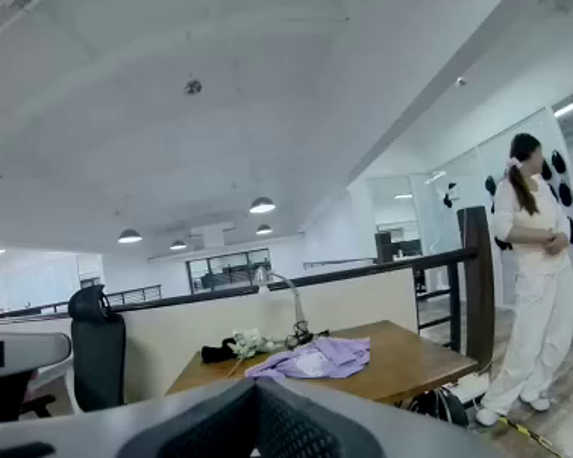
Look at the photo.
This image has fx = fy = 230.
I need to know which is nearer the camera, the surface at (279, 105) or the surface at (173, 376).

The surface at (173, 376) sits closer.

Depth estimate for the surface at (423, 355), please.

About 65.2 centimetres from the camera.

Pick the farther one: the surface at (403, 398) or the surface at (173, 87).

The surface at (173, 87), by depth.

